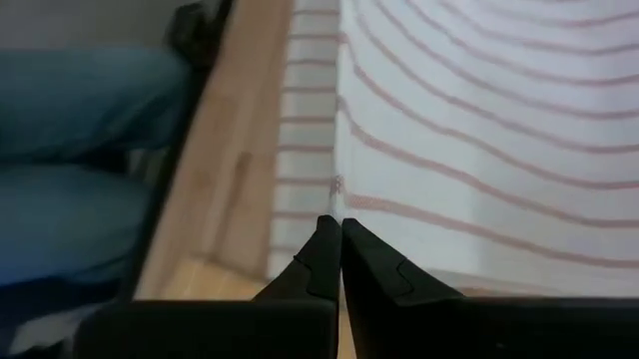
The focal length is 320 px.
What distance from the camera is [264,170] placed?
327 mm

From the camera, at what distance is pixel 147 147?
683mm

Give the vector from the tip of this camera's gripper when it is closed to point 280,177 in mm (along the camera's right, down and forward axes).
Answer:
(-47, -22, 213)

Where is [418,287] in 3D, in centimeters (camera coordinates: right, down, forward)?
(2.0, 2.1, 6.2)

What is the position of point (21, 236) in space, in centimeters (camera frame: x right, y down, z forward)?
(-46.0, 8.8, 50.0)

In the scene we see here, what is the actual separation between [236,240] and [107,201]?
386 millimetres

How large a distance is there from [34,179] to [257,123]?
466mm

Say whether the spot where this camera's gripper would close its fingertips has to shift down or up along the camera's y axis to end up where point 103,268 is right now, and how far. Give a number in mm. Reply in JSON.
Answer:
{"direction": "down", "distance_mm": 135}

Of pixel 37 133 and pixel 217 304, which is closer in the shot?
pixel 217 304

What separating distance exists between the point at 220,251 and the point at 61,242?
15.04 inches

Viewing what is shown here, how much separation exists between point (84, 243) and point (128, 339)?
2.042 feet

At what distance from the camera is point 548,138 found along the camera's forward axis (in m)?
0.29

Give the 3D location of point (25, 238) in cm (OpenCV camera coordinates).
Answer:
(-45.5, 9.2, 50.2)

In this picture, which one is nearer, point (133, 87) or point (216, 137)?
point (216, 137)

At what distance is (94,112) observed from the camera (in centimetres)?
57.8

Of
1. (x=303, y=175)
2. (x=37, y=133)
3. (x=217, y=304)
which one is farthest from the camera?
(x=37, y=133)

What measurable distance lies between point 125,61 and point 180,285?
0.49m

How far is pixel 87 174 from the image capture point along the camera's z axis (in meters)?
0.59

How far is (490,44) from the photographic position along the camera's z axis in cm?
32.1

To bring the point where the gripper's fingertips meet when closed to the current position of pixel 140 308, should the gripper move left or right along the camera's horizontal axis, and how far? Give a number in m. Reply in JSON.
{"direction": "left", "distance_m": 0.030}

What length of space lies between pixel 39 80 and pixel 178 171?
0.42m

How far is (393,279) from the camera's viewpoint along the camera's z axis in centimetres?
6.6

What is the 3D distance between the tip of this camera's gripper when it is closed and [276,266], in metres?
0.21

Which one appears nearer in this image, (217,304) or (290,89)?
(217,304)

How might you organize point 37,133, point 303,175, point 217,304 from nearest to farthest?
point 217,304 → point 303,175 → point 37,133

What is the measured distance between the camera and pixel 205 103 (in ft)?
1.18

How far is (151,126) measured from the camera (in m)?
0.64
